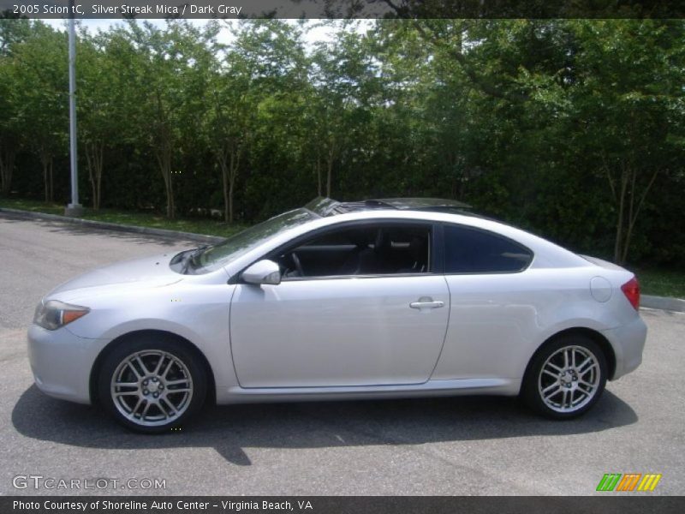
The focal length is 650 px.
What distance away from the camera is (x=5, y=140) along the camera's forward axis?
2628 centimetres

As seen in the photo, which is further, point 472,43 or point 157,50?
point 157,50

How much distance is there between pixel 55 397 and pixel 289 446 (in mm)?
1603

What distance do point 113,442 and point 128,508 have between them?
814 millimetres

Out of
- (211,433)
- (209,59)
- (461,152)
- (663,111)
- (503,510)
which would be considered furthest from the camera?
(209,59)

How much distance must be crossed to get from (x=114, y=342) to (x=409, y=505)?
6.96 feet

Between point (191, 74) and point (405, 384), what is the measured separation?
14.0 meters

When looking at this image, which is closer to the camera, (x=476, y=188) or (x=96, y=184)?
(x=476, y=188)

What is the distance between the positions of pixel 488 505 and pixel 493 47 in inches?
490

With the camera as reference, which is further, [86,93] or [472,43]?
[86,93]

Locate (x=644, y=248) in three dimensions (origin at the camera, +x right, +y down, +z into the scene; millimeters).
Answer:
(5727, -171, 12398)

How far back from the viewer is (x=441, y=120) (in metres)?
14.1

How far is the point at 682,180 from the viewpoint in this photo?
12031 mm

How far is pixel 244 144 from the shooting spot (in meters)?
18.0

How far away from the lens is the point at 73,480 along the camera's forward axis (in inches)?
146

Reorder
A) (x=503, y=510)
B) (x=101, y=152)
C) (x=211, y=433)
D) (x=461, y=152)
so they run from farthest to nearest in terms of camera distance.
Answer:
(x=101, y=152)
(x=461, y=152)
(x=211, y=433)
(x=503, y=510)

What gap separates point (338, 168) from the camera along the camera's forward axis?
1711 centimetres

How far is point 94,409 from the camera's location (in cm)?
470

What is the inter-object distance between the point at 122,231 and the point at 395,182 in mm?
7507

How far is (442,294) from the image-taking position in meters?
4.50

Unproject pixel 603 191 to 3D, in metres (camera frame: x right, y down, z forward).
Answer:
(5.04, -1.27, 12.62)

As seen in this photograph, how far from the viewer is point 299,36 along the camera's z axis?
15.4 metres

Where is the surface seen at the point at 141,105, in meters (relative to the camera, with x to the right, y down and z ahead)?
(-5.50, -4.14, 17.91)
